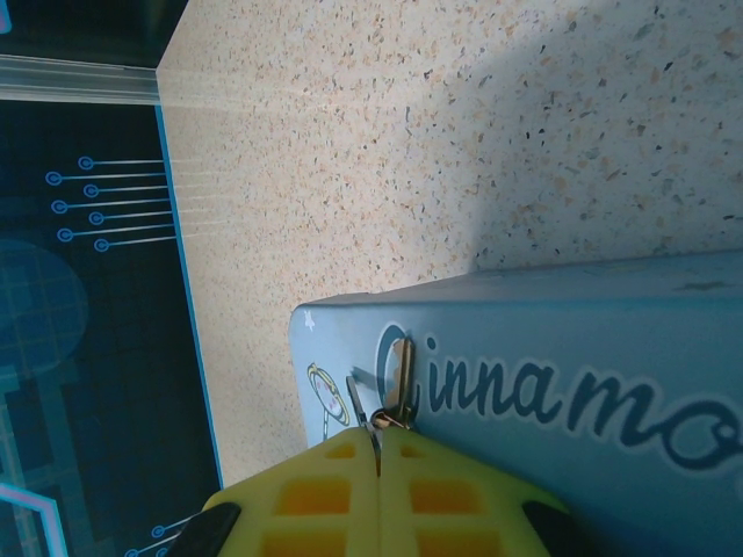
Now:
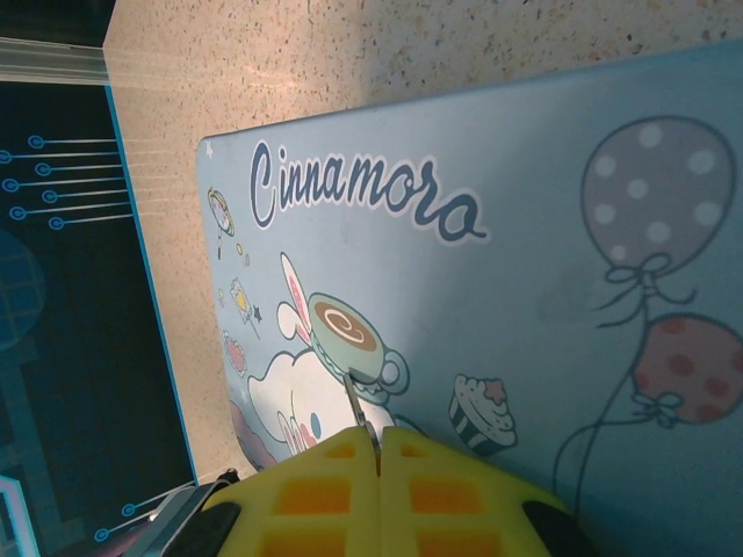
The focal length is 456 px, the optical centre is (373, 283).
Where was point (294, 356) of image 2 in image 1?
out of view
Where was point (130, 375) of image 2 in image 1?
[166, 398]
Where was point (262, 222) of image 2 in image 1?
hidden
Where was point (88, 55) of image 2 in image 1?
[141, 75]
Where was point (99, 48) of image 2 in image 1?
[152, 68]
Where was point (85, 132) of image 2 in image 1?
[133, 153]
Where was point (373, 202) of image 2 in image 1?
out of view
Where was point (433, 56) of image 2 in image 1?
[576, 229]
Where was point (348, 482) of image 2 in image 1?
on the gripper
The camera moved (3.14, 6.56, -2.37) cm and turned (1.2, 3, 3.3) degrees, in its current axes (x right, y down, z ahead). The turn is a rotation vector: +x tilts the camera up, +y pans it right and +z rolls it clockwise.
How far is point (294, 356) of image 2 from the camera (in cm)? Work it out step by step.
Match in image 1: out of view, so can't triangulate
Estimated depth ≈ 12.6 cm
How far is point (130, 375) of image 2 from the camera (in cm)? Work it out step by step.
Match in image 1: (166, 398)
Lens distortion: small
Corrected for the turn = (166, 398) rotated by (-1.2, -3, -3.3) degrees = (143, 424)
Parallax in y = 424 - 375 = 49 px
Pixels from centre = 424 - 283 = 141 px
Depth = (focal length * move down - pixels from centre * move ahead) / parallax = (456 * 6.56 - 141 * (-2.37)) / 49 = (2991.36 - (-334.17)) / 49 = 3325.53 / 49 = 67.9 cm
